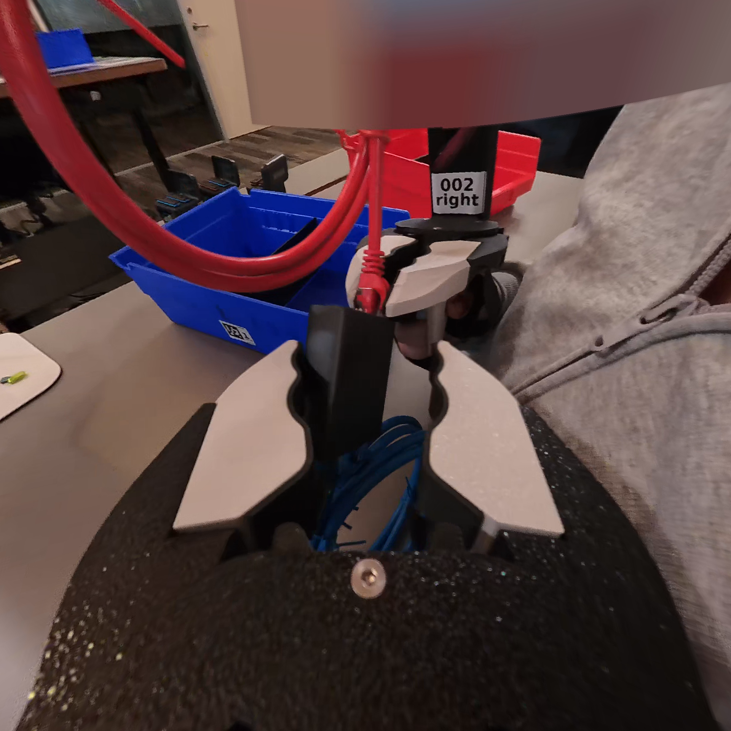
Operator: Please report the distance between the lens and the black switch @ (347, 367).
Robot: Maybe 4.6 inches.
Operator: How far is the spot at (576, 130) located from the black switch @ (347, 367)?
Robot: ~84.9 inches
Operator: Determine whether the spot at (411, 540) is positioned farther from the camera than the spot at (182, 104).
Robot: No
Operator: The spot at (558, 265) — depth?
Robot: 8.2 inches.
Operator: Which is farther from the spot the photo was taken from, the spot at (215, 123) or the spot at (640, 728)?
Robot: The farther one is the spot at (215, 123).
Operator: Which has more distance from the camera: the spot at (358, 275) or the spot at (576, 130)?
Robot: The spot at (576, 130), by depth.
Operator: How far apart are the spot at (182, 104) and the spot at (411, 540) in real space, point to point?
Robot: Around 180.4 inches, point to point.
